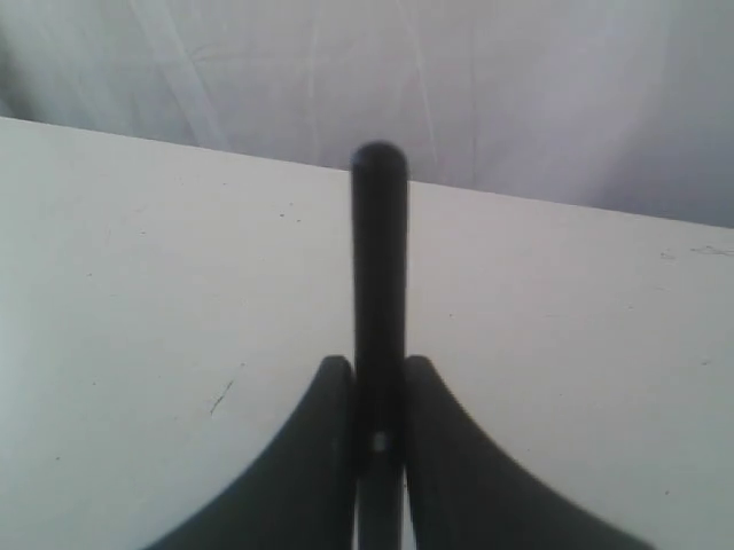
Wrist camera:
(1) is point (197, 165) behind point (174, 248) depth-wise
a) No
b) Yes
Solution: b)
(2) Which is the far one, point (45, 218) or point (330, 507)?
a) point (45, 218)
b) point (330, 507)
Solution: a)
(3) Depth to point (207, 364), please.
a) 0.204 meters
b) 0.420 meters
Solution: b)
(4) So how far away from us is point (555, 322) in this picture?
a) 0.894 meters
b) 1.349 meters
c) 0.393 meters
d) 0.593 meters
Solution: c)
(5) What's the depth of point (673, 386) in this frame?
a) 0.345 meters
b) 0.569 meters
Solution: a)
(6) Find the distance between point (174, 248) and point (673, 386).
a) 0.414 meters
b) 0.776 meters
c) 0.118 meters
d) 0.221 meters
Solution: a)
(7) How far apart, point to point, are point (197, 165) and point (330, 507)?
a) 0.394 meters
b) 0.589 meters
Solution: b)
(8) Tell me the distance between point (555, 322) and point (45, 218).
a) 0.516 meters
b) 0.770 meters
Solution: a)
